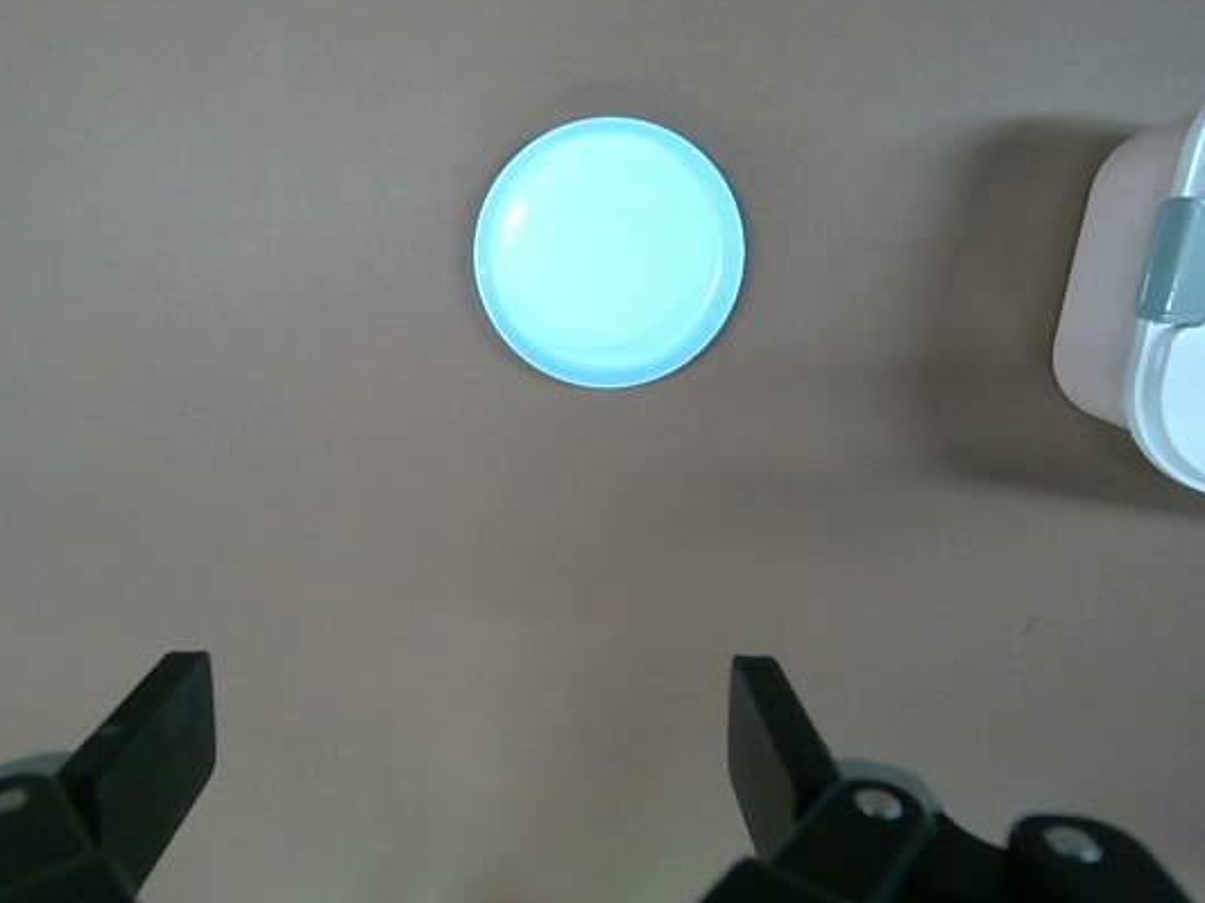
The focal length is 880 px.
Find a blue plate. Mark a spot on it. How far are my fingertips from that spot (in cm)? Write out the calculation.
Where the fingertips would meet: pixel (470, 705), depth: about 16.4 cm
Blue plate: pixel (612, 238), depth: about 61.7 cm
Forward = object depth - fingertip depth = 61.7 - 16.4 = 45.3 cm
Right of the fingertips: about 7.1 cm
Down from the fingertips: about -15.7 cm
Distance = sqrt(forward^2 + right^2 + down^2) = sqrt(45.3^2 + 7.1^2 + (-15.7)^2) = 48.5 cm
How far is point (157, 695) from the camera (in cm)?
13.2
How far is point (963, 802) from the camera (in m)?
0.658
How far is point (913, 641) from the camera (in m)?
0.645
